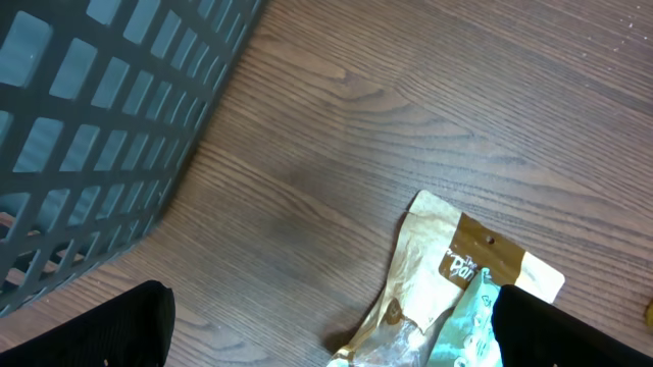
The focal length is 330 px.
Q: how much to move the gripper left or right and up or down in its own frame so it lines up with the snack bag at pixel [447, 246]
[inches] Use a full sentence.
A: In the gripper's own frame, pointing the fingers straight at the snack bag at pixel [447, 246] calls for a shift of 4.1 in right and 4.1 in down.
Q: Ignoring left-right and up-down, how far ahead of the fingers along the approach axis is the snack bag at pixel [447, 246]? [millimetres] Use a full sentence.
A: Depth-wise, along the approach, the snack bag at pixel [447, 246] lies in front of the fingers by 166 mm.
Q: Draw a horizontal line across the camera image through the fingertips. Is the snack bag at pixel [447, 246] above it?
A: Yes.
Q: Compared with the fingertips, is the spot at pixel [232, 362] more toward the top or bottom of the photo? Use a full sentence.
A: The spot at pixel [232, 362] is closer to the bottom edge than the fingertips.
